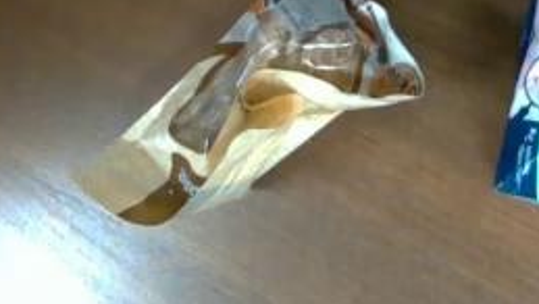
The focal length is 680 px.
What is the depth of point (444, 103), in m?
0.390
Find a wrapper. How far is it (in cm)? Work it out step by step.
Location: (311, 61)
Opposite edges: (167, 219), (375, 3)
Span in pixels = √((375 - 167)² + (219 - 3)²) = 300 px
True span ≈ 16.8 cm
Depth = focal length × true span / span in pixels = 680 × 16.8 / 300 = 38.1 cm
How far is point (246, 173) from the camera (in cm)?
38.9
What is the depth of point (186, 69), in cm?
44.9
